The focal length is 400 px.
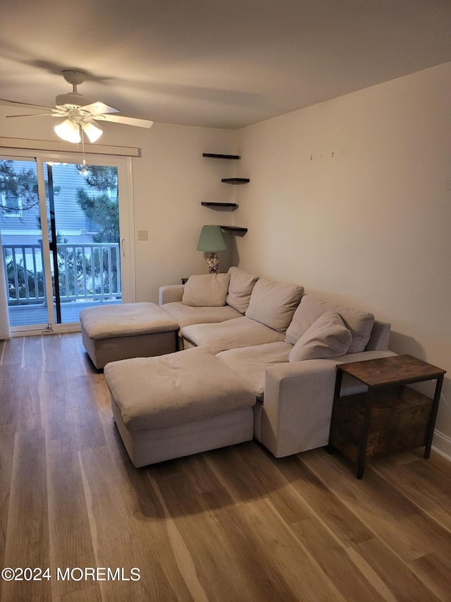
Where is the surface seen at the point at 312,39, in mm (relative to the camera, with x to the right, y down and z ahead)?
(457, -1373, 2078)

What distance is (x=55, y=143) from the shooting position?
4.19 metres

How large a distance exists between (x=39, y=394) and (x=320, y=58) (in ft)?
10.3

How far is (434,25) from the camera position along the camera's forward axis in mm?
1868

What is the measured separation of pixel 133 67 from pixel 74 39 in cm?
51

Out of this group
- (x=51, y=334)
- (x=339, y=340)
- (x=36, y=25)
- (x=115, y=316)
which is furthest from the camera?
(x=51, y=334)

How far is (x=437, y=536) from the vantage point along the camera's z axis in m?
1.90

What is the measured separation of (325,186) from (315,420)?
2.04 metres

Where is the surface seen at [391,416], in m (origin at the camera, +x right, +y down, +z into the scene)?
(0.98, 0.68, 2.33)

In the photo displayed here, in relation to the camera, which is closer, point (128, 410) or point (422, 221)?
point (128, 410)

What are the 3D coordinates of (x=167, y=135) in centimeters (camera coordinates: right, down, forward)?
(-68, -193, 463)

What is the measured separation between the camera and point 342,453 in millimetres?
2441

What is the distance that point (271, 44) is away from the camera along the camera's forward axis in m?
2.17

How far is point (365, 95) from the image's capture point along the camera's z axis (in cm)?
295

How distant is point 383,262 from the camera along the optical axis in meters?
2.91

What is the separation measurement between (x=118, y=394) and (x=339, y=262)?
2.08m

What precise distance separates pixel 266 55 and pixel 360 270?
5.48 ft

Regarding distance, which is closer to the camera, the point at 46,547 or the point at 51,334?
the point at 46,547

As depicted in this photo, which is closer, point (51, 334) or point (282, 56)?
point (282, 56)

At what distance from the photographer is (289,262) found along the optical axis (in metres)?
4.06

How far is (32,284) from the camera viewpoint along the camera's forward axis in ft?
15.6

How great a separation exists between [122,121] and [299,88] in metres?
1.38

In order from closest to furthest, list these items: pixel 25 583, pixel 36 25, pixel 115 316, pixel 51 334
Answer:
pixel 25 583, pixel 36 25, pixel 115 316, pixel 51 334
